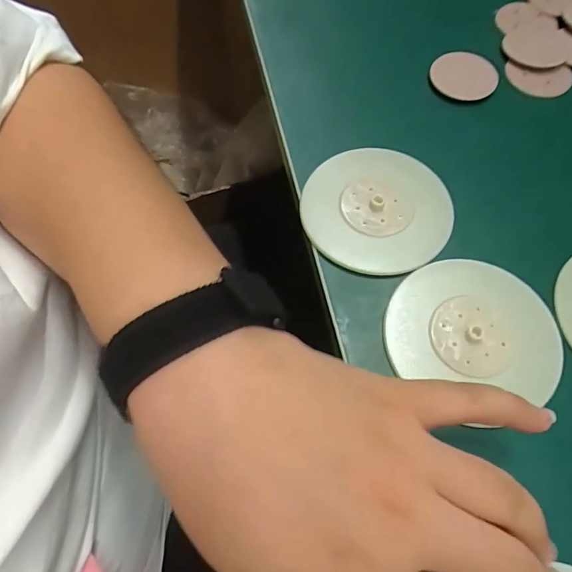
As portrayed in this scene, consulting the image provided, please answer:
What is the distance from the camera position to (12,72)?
0.713ft

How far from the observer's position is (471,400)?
0.544ft

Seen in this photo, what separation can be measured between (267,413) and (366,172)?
0.17m

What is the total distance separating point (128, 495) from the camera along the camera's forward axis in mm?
272

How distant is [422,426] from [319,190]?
5.90 inches

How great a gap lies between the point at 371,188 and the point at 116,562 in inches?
10.55

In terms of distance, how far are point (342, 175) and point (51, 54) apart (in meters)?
0.17

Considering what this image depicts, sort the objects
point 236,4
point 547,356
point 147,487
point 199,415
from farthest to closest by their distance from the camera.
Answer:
point 236,4
point 147,487
point 547,356
point 199,415

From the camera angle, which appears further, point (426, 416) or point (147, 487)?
point (147, 487)

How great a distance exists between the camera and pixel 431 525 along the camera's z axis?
0.474ft

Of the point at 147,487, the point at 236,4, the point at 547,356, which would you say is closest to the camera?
the point at 547,356

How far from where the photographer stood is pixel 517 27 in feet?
1.02

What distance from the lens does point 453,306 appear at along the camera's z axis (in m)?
0.23

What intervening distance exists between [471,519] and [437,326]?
9.6 centimetres

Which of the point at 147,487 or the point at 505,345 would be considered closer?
the point at 505,345

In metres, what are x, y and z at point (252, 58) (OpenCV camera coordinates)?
(-0.055, -0.372, 0.721)

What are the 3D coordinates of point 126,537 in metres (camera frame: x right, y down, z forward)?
(-0.098, 0.154, 0.270)

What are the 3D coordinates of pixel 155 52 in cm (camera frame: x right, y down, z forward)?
(-23.5, -42.1, 79.2)

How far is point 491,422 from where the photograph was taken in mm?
170

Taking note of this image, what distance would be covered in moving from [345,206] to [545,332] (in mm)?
122

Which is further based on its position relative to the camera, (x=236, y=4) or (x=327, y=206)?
(x=236, y=4)

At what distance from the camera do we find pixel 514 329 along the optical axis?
221 mm

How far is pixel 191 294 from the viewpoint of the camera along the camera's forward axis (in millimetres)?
160
